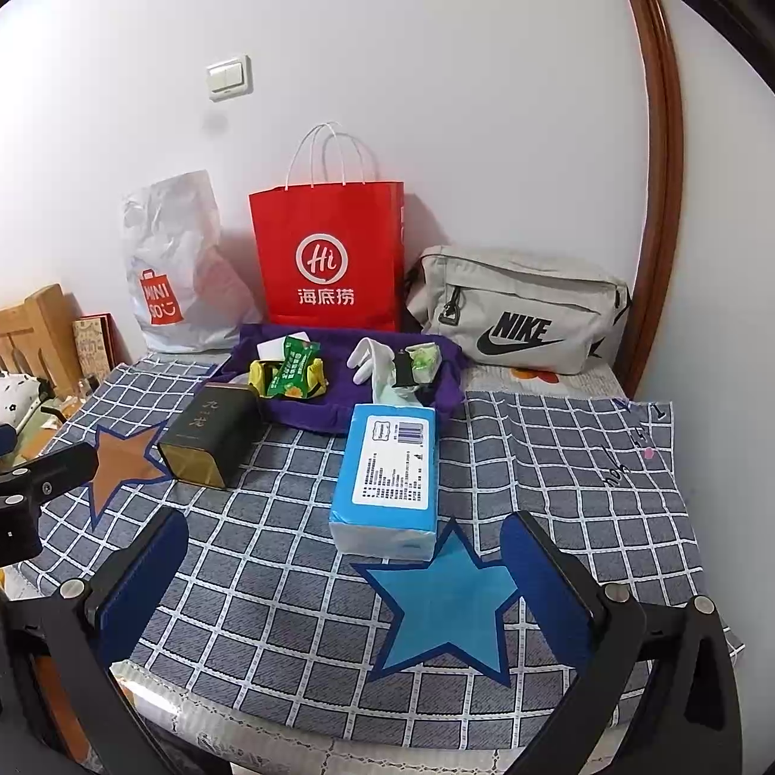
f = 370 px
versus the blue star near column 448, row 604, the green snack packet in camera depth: farther
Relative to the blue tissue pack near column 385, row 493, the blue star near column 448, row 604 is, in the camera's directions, 5 centimeters right, 9 centimeters down and 4 centimeters back.
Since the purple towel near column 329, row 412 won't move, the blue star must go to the left in the image to meet it.
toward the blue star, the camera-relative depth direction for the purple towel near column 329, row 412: closer
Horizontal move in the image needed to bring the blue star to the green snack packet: left.
